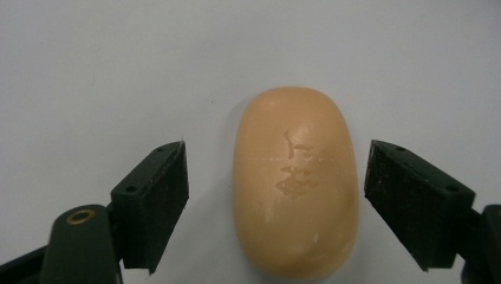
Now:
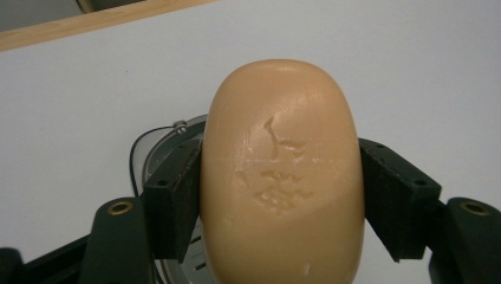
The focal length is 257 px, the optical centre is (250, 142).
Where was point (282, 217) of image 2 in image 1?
moved
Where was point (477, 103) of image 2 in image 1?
[350, 39]
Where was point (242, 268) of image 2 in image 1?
moved
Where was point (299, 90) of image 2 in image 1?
moved
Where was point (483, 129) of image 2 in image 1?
[359, 84]
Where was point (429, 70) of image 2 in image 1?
[277, 0]
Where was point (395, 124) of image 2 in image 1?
[215, 118]
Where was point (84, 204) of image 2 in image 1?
out of view
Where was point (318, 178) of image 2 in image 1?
moved
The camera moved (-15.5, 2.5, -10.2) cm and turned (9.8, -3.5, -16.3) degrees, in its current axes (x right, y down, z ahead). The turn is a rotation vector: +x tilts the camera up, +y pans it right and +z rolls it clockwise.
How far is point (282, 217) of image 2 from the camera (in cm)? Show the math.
Match in image 1: it moved, so can't triangulate
Depth ≈ 6.8 cm
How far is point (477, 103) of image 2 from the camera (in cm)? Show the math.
Match in image 1: (350, 39)
Lens distortion: small
With the camera's turn undone = (350, 39) rotated by (-9.8, 3.5, 16.3) degrees = (382, 118)
Disparity in x = 382 - 477 = -95 px
Pixels from centre = 382 - 250 = 132 px
Depth = (focal length * move right - pixels from centre * move ahead) / disparity = (257 * (-15.5) - 132 * (-10.2)) / (-95) = (-3983.5 - (-1346.4)) / (-95) = -2637.1 / (-95) = 27.8 cm
